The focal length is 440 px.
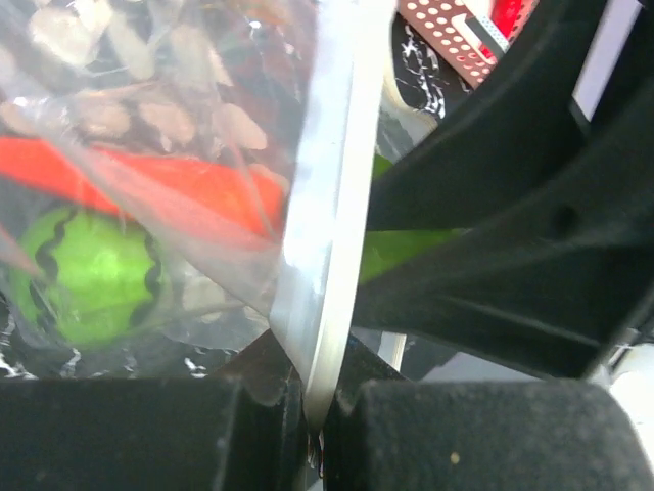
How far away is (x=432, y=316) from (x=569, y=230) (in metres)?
0.055

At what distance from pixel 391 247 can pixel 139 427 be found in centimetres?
16.2

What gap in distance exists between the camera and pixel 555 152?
0.156 metres

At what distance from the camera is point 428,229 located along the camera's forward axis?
18.6 centimetres

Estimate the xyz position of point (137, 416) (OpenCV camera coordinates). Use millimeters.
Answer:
(-14, 13, 32)

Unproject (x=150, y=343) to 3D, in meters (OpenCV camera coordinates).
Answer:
(-0.134, 0.074, 0.332)

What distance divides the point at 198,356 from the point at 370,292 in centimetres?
25.4

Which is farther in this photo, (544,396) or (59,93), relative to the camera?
(59,93)

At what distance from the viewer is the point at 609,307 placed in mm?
117

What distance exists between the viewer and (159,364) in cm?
33.9

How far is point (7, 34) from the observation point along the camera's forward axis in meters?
0.261

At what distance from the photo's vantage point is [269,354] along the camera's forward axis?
92mm

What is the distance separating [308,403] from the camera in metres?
0.086

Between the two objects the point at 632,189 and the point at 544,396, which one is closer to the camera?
the point at 544,396

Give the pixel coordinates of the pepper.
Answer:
[149,179]

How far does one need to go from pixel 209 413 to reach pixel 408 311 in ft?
0.382

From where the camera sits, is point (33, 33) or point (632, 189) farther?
point (33, 33)

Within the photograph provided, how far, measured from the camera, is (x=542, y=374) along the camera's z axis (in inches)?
5.49

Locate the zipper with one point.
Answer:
[333,226]
